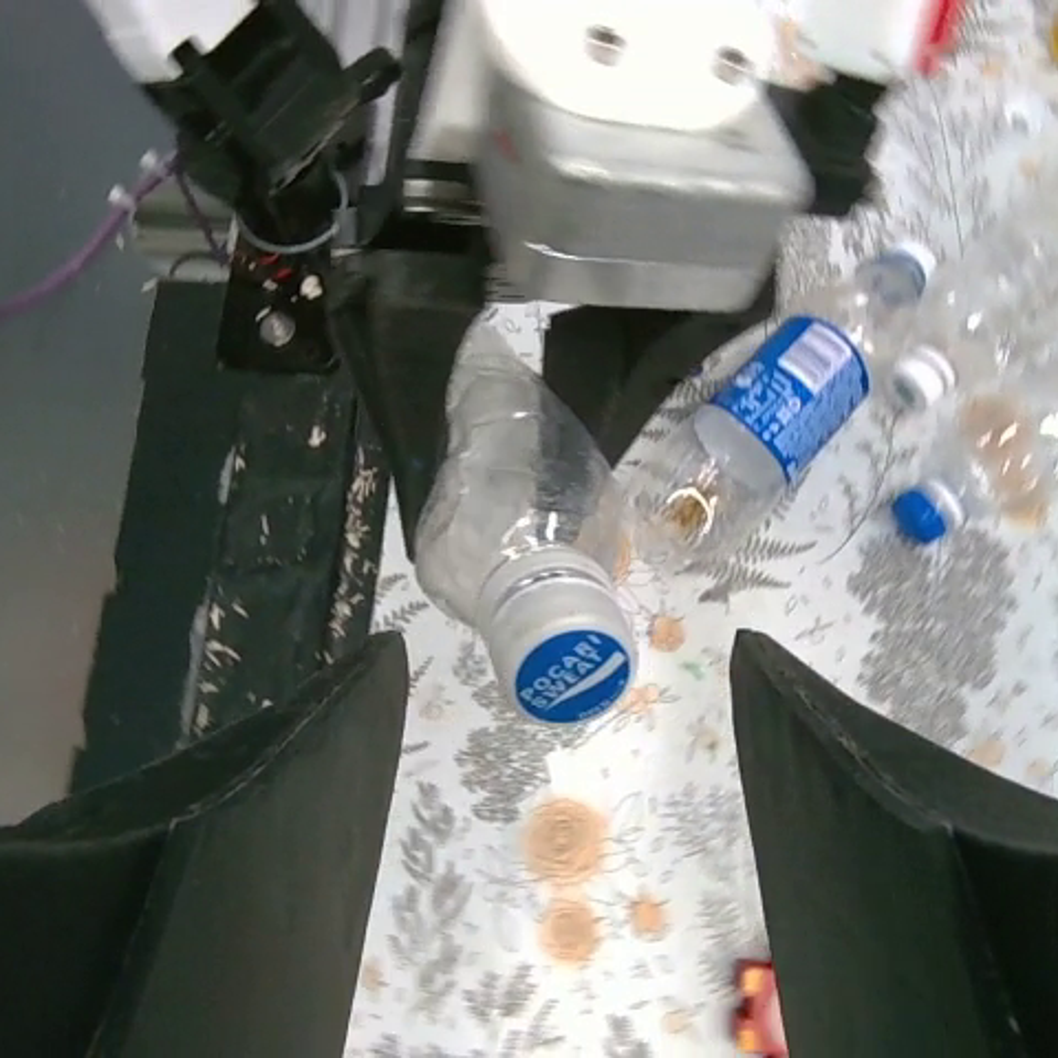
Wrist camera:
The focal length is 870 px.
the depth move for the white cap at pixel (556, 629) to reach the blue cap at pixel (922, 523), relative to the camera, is farther
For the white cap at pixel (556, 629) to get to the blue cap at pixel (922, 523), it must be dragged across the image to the right.
